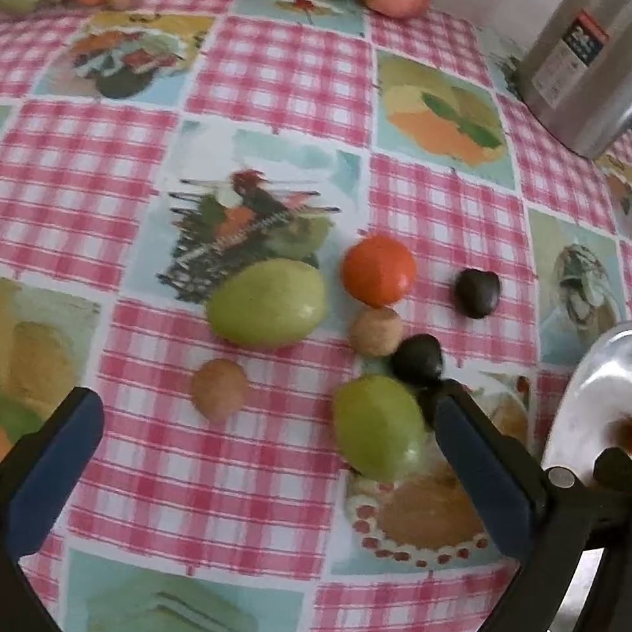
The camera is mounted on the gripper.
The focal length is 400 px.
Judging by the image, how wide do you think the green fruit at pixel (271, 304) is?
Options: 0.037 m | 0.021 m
0.037 m
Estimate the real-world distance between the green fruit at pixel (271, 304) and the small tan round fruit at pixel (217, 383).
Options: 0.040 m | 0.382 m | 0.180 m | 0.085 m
0.040 m
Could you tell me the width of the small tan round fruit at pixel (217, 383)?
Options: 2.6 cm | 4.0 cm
2.6 cm
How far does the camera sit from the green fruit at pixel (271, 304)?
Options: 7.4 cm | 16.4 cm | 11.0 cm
16.4 cm
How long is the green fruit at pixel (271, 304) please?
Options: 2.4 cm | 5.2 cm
5.2 cm
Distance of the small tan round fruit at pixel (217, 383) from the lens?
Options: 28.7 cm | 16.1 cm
16.1 cm
